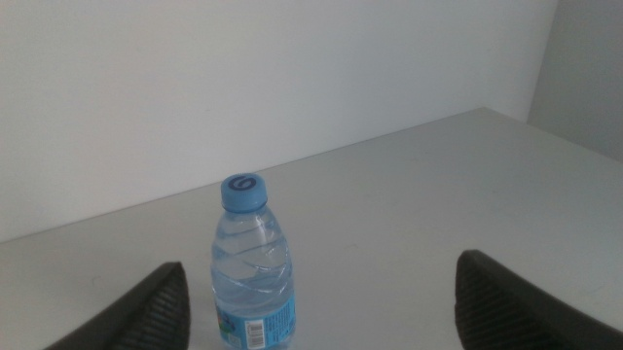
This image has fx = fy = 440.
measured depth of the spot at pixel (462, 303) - 11.5 centimeters.
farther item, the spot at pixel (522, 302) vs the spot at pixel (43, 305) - The spot at pixel (43, 305).
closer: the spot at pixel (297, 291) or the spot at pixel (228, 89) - The spot at pixel (297, 291).
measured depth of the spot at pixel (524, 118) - 93.5 centimeters.
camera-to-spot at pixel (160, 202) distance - 58.4 centimeters.
